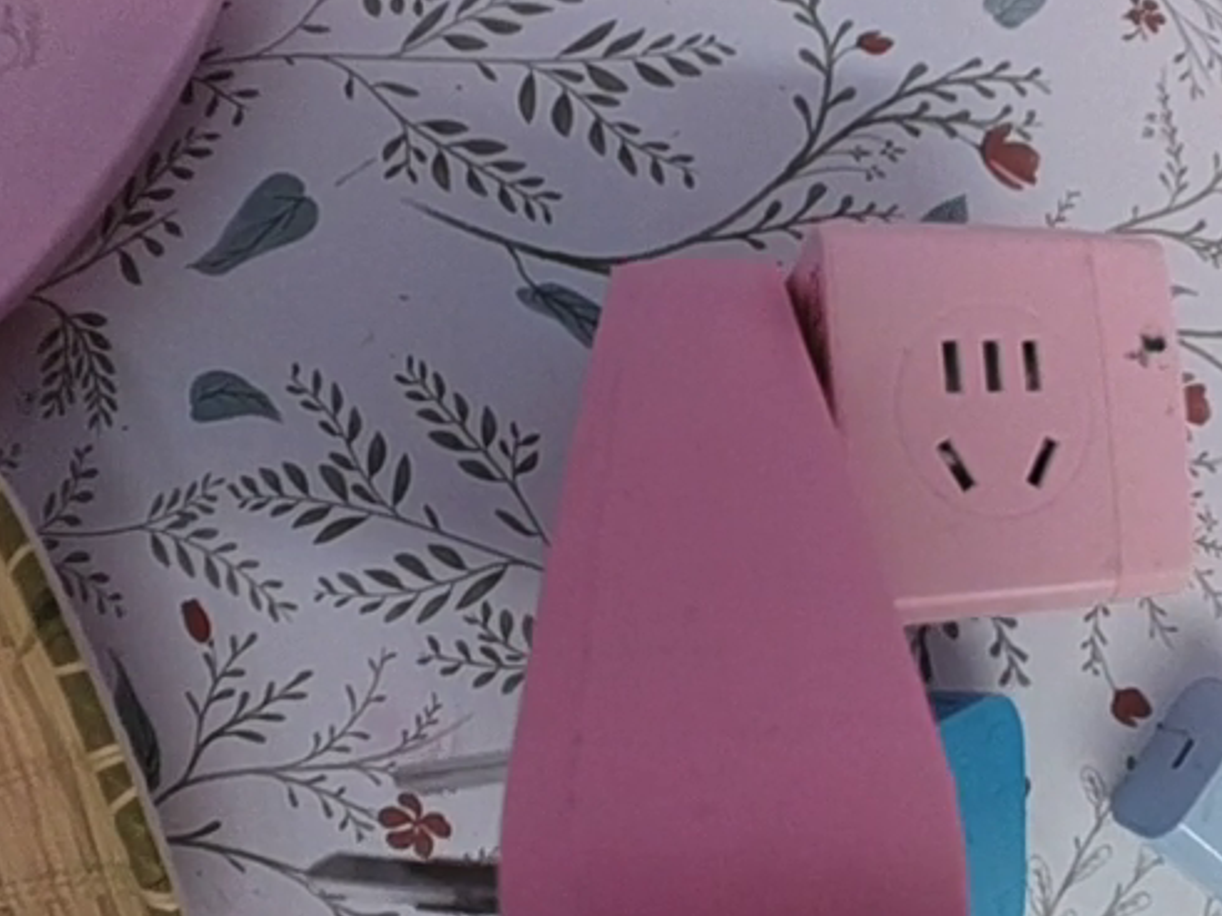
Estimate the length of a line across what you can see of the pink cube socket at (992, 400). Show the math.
Physical size ≈ 5.6 cm
Opposite edges: (976, 228), (1013, 612)
Size in pixels = √((1013 - 976)² + (612 - 228)²) = 386 px
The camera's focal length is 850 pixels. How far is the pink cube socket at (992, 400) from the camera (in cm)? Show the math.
Depth = focal length · physical size / size in pixels = 850 · 5.6 / 386 = 12.3 cm
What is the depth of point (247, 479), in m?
0.16
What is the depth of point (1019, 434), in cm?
11.7
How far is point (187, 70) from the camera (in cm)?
14.2
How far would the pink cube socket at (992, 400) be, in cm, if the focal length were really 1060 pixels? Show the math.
Depth = focal length · physical size / size in pixels = 1060 · 5.6 / 386 = 15.4 cm
